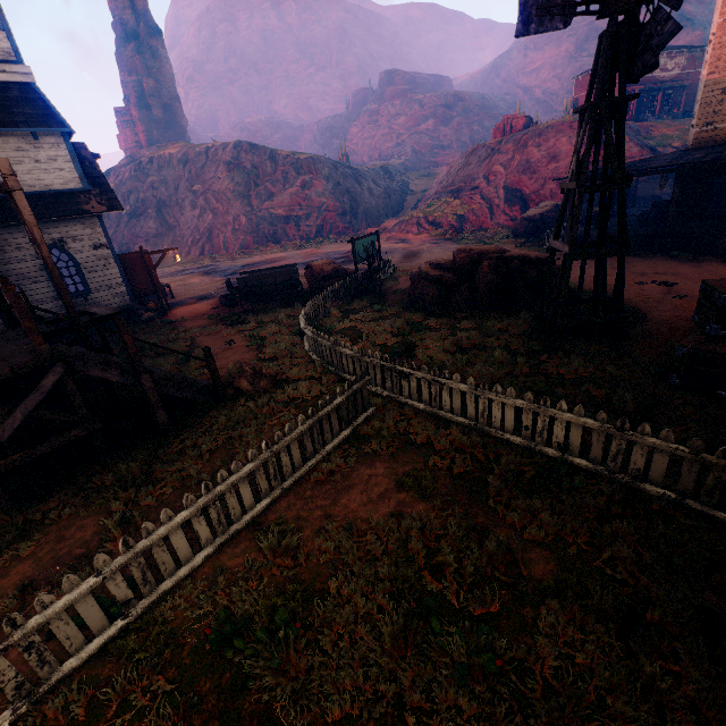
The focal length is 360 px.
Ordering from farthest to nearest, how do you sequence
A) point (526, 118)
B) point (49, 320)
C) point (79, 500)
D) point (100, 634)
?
1. point (526, 118)
2. point (49, 320)
3. point (79, 500)
4. point (100, 634)

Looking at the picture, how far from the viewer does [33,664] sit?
11.7 feet

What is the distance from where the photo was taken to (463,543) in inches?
169

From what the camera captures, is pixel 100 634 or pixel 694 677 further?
pixel 100 634

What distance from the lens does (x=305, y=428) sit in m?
5.91

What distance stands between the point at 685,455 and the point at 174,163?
63.8m

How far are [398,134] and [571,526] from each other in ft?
252

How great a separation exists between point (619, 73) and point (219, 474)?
1091 cm

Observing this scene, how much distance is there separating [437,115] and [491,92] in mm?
23189

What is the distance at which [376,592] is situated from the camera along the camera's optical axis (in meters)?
4.07

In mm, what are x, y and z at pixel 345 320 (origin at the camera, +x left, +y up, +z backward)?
(650, 1573, -13422)

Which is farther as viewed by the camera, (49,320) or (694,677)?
(49,320)

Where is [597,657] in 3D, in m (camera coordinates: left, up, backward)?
(-2.19, -2.76, -3.40)

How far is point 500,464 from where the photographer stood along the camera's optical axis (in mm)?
5586

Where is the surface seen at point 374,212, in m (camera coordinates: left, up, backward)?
(-1.49, 18.76, -45.31)

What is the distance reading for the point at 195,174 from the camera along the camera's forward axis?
4969 cm

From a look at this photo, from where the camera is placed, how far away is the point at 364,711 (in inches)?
125

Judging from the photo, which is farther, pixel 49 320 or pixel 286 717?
pixel 49 320

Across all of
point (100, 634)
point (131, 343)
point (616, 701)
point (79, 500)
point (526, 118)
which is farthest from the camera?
point (526, 118)

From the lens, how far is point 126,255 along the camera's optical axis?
17.6 m

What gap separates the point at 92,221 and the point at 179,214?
123ft

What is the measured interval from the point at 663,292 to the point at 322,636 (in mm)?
14376

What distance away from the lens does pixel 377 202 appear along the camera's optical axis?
4666 cm
